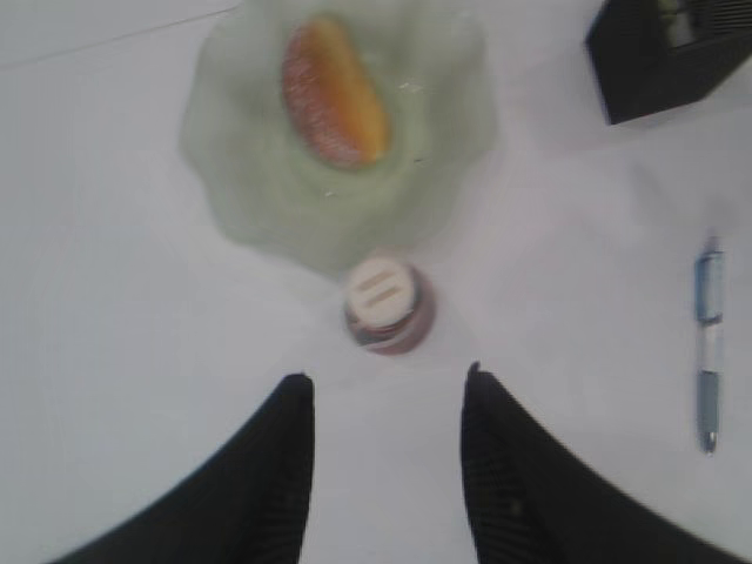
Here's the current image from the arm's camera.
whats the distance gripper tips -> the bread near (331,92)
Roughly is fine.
31 centimeters
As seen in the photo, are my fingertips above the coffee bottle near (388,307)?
no
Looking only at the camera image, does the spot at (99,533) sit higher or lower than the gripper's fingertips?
lower
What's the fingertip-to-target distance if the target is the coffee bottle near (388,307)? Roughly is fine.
14 centimeters
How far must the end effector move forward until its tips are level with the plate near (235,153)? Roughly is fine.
33 centimeters
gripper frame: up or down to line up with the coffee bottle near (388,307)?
down
